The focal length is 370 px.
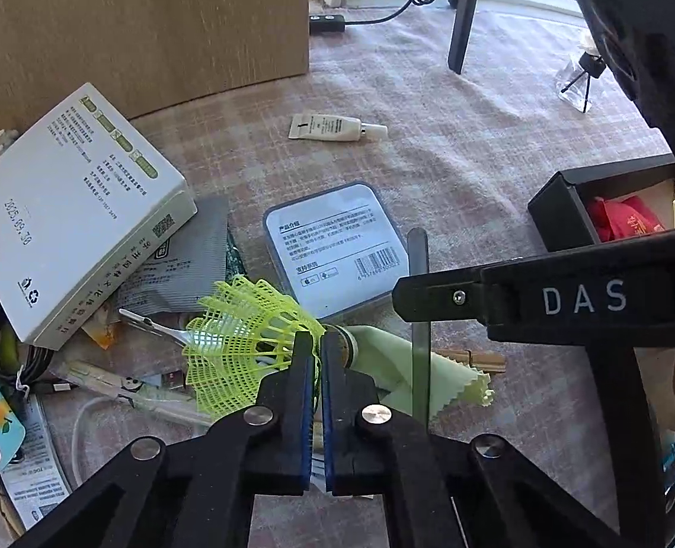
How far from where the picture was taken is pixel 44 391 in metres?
0.150

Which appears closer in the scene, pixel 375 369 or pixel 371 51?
pixel 375 369

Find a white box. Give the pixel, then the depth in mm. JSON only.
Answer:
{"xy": [79, 212], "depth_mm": 146}

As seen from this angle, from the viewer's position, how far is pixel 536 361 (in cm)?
20.9

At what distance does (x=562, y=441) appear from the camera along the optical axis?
0.193 metres

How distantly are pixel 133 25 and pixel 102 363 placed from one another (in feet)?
0.704

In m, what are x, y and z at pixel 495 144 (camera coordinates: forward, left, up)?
(0.267, -0.132, 0.104)

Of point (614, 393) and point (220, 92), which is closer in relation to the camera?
point (614, 393)

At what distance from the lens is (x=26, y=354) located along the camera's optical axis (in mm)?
160

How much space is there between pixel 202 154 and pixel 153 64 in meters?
0.079

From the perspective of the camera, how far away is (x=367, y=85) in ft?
0.889

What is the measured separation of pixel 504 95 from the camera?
0.295 meters

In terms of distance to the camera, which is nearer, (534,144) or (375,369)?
(375,369)

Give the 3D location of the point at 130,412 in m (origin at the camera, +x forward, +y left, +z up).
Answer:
(0.167, 0.112, -0.078)

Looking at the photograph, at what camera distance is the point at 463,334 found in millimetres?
209

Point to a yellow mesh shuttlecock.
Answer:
[242, 343]

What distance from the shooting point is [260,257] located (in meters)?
0.208

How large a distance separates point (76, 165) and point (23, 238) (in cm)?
5.0

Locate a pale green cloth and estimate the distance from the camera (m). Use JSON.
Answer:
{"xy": [448, 381], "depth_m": 0.159}

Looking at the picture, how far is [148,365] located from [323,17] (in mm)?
319
